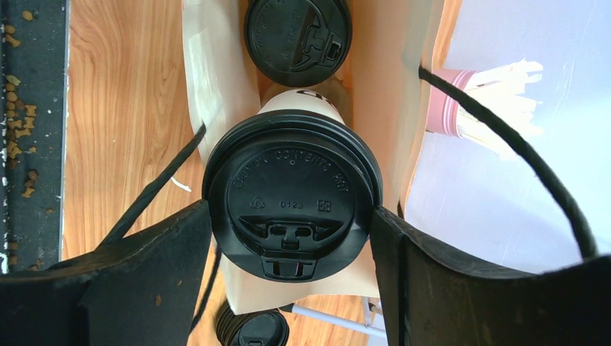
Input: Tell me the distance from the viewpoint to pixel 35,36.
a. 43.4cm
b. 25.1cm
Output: b. 25.1cm
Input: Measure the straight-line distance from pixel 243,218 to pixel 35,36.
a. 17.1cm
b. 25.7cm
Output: b. 25.7cm
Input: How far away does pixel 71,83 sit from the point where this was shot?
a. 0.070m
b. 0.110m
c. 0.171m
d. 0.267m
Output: d. 0.267m
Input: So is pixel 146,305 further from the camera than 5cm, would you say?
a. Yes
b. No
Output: a. Yes
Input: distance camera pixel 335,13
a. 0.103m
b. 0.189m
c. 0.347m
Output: b. 0.189m
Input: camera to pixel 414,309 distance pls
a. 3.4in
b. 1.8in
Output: a. 3.4in
